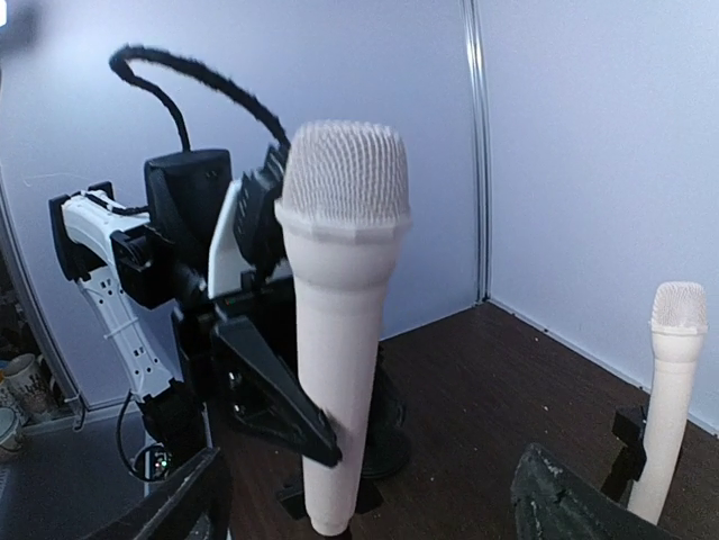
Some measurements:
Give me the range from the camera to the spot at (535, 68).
The spot at (535, 68) sits about 657 mm away.
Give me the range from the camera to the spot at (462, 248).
The spot at (462, 248) sits about 934 mm away.
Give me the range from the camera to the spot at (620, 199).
The spot at (620, 199) sits about 570 mm away.
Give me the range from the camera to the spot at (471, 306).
The spot at (471, 306) sits about 1005 mm away.
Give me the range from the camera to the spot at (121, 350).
The spot at (121, 350) sits about 438 mm away.
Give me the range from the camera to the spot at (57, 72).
The spot at (57, 72) sits about 444 mm away.
